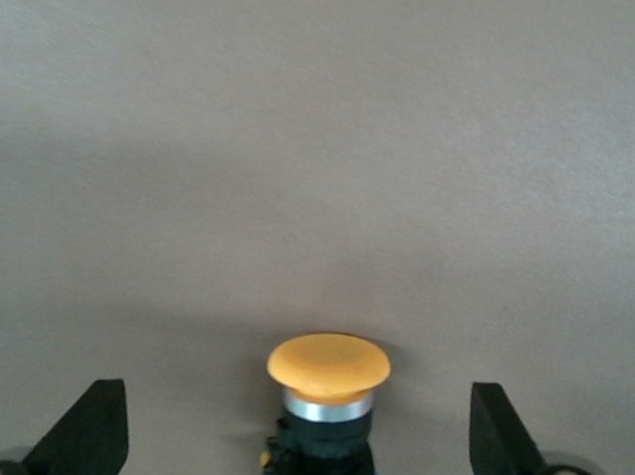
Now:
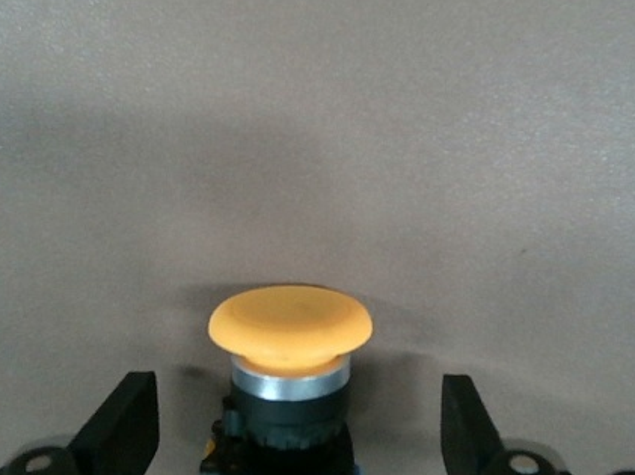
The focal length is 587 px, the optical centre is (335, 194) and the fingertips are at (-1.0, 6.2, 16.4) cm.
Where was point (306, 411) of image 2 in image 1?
[341, 430]
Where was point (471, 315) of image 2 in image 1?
[465, 357]
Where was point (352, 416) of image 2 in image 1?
[372, 433]
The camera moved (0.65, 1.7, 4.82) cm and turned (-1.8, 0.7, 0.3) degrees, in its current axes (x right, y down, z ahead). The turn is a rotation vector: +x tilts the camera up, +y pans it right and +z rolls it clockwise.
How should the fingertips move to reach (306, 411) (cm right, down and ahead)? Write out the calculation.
Match in image 1: (341, 430)
Lens distortion: small
Corrected for the turn = (341, 430) rotated by (1.8, -0.7, -0.3) degrees = (335, 409)
Shift in x = 335 - 306 = 29 px
Pixels from centre = 335 - 335 = 0 px
Depth = (focal length · move right - pixels from centre · move ahead) / shift = (587 · 0.65 - 0 · 4.82) / 29 = (381.55 - 0) / 29 = 381.55 / 29 = 13.2 cm
Right of the camera = (x - centre x) · depth / focal length = (306 - 335) · 13.2 / 587 = -0.7 cm
Down from the camera = (y - centre y) · depth / focal length = (411 - 194) · 13.2 / 587 = 4.9 cm
Offset = (right, down, depth) - fingertips = (-0.7, 4.9, 13.2) - (-1.0, 6.2, 16.4) = (0.3, -1.3, -3.2) cm
Between the fingers? maybe
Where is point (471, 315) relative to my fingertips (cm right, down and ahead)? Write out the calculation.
Match in image 1: (465, 357)
Lens distortion: small
Corrected for the turn = (465, 357) rotated by (1.8, -0.7, -0.3) degrees = (457, 336)
Shift in y = 336 - 315 = 21 px
Pixels from centre = 336 - 194 = 142 px
Depth = (focal length · move down - pixels from centre · move ahead) / shift = (587 · 1.7 - 142 · 4.82) / 21 = (997.9 - 684.44) / 21 = 313.46 / 21 = 14.9 cm
Right of the camera = (x - centre x) · depth / focal length = (471 - 335) · 14.9 / 587 = 3.5 cm
Down from the camera = (y - centre y) · depth / focal length = (315 - 194) · 14.9 / 587 = 3.1 cm
Offset = (right, down, depth) - fingertips = (3.5, 3.1, 14.9) - (-1.0, 6.2, 16.4) = (4.5, -3.1, -1.5) cm
Between the fingers? no
